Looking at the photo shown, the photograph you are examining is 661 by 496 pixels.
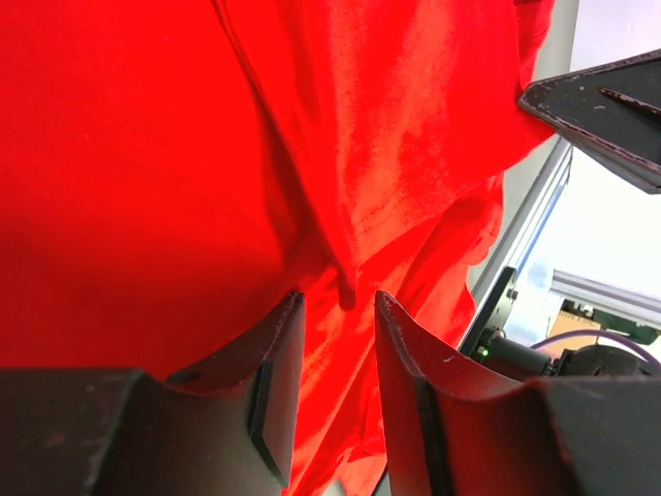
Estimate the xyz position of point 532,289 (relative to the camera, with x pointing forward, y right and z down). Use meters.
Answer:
(0.559, 0.274, 0.057)

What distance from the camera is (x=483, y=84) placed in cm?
19.0

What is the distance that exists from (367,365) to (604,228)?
1.743 feet

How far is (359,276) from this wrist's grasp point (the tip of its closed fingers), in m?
0.03

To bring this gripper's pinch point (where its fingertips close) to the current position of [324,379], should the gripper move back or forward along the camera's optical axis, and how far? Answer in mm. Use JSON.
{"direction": "forward", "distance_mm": 28}

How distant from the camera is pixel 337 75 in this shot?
0.12 m

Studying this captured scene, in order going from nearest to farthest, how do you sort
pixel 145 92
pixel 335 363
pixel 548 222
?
1. pixel 145 92
2. pixel 335 363
3. pixel 548 222

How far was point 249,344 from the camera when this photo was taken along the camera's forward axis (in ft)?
0.31

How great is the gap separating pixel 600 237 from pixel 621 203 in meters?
0.07

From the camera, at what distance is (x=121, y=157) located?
0.09 m

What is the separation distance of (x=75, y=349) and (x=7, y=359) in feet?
0.04

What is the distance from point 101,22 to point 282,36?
4.5 cm

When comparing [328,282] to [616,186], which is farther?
[616,186]

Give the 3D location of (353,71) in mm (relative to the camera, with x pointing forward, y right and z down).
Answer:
(124, 6, -54)

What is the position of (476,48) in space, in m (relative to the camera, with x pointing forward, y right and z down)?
(0.177, 0.062, -0.089)

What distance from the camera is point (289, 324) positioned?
0.11 meters

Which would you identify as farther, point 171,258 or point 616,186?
point 616,186

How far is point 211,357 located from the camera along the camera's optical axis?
0.283 feet

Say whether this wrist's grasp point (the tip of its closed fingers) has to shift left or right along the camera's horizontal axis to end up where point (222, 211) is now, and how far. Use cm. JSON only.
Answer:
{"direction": "left", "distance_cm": 3.2}

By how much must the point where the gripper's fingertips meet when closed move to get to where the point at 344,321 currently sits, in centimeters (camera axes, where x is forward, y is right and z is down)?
(2.4, 0.3, 1.2)

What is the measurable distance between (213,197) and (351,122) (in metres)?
0.05

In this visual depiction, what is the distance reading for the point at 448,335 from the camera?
0.986 ft

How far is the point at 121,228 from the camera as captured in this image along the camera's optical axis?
90 millimetres

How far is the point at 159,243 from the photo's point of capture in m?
0.10

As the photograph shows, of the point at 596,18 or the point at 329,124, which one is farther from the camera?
the point at 596,18

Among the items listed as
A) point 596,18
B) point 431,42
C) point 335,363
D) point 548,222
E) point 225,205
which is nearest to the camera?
point 225,205

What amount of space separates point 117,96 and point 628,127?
0.709 feet
